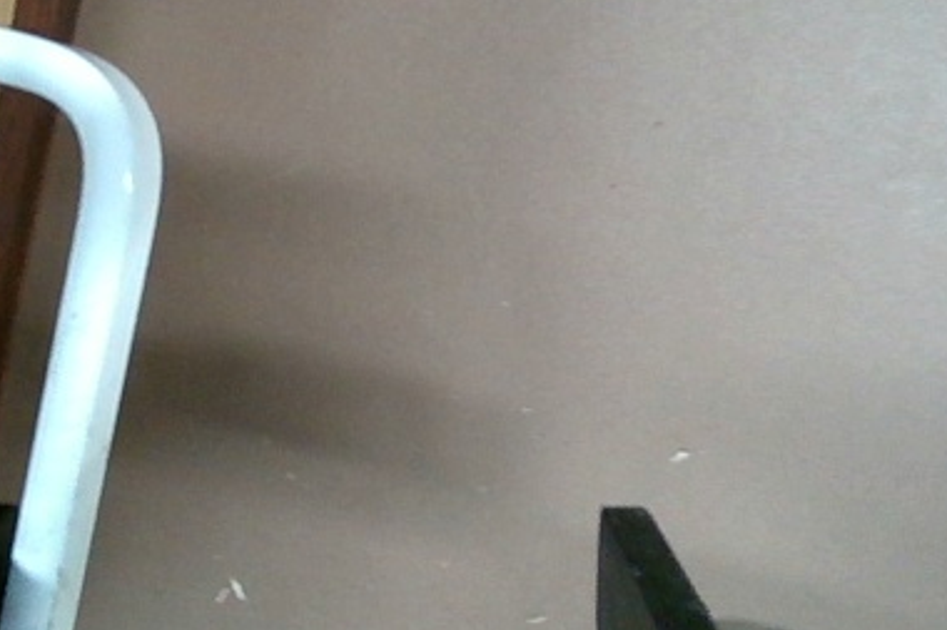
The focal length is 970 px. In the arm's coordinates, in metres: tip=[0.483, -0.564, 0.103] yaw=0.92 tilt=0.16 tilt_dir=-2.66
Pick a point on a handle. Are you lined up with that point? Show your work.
Handle: at (80, 382)
Going straight down, the gripper lands at: (394, 403)
Gap right in the picture ≈ -0.024 m
Gap up in the picture ≈ 0.038 m
Picture right, in the arm's axes = (cos(yaw), sin(yaw)) = (cos(0.92), sin(0.92)) = (0.606, 0.796)
Picture up, in the arm's axes = (-sin(yaw), cos(yaw)) = (-0.796, 0.606)
Move = gap right * picture right + gap up * picture up = -0.024 * (0.606, 0.796) + 0.038 * (-0.796, 0.606) = (-0.045, 0.004) m
Goal = tip + move = (0.483, -0.564) + (-0.045, 0.004) = (0.438, -0.560) m
Length of the move = sqrt((-0.045)^2 + 0.004^2) = 0.045 m
Lined up (within 0.02 m)? 0.045 >= 0.02, so no
